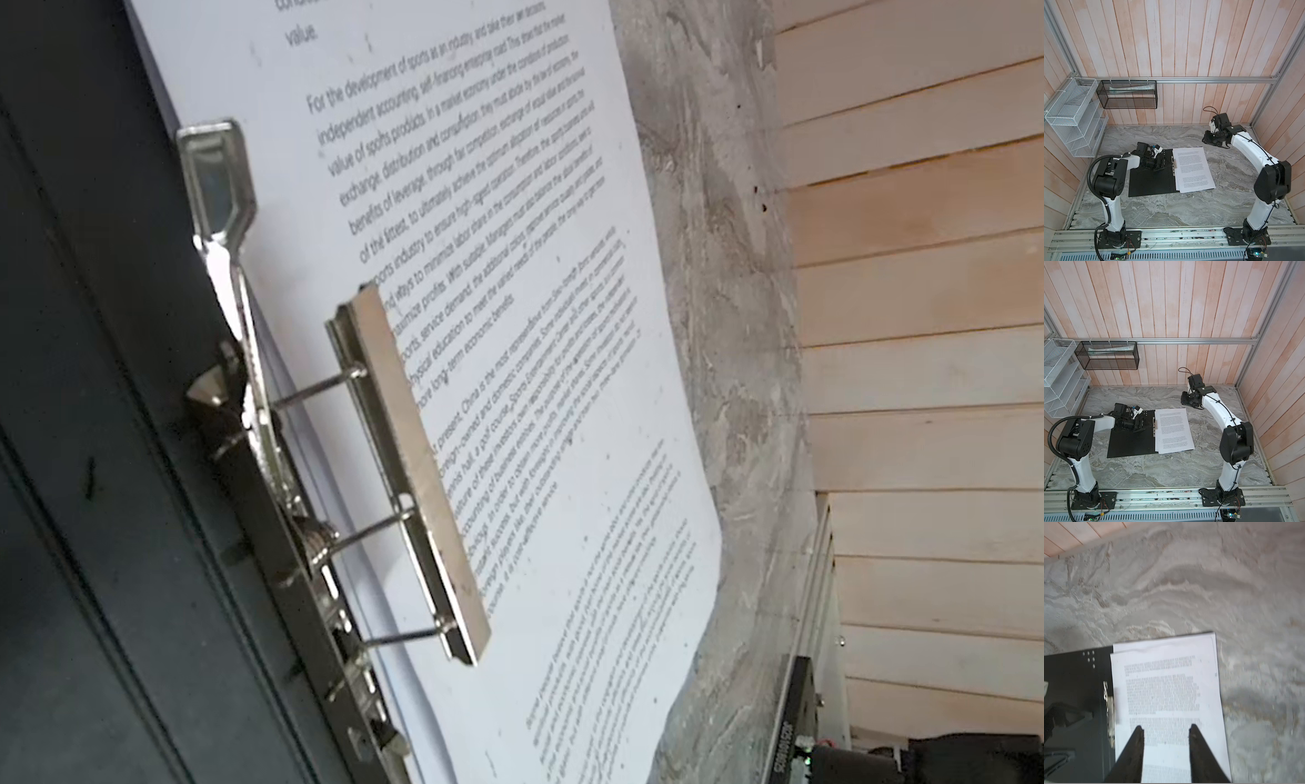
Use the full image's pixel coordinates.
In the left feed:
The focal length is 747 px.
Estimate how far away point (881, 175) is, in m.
0.62
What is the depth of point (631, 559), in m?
0.28
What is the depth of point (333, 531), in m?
0.13
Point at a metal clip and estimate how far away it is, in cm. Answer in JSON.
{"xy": [406, 474], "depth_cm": 12.6}
